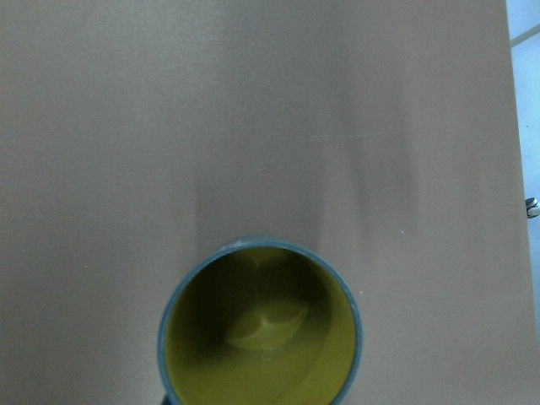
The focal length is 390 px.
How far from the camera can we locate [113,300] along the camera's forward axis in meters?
0.247

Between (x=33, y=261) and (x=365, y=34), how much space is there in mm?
259

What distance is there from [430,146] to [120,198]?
205 millimetres

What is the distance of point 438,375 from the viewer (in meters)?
0.258

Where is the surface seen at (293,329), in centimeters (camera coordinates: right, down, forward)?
(1.4, 8.3, 25.1)

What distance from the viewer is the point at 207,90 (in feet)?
0.825

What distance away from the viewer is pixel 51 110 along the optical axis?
0.246m

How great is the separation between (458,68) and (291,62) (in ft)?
0.369

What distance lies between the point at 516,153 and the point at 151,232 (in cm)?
24.8

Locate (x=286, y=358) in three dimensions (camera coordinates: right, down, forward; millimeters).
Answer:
(9, 92, 229)

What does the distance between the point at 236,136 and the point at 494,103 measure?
0.175m

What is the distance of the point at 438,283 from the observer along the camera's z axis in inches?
10.18

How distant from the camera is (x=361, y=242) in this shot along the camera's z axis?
256 millimetres

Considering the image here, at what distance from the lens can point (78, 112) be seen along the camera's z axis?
24.7 centimetres

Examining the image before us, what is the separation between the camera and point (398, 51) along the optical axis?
0.259 meters

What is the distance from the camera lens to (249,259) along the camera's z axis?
0.251 meters

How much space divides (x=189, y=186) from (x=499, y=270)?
21.3 cm

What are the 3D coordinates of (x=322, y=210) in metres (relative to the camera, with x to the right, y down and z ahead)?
(0.034, 0.006, 0.255)
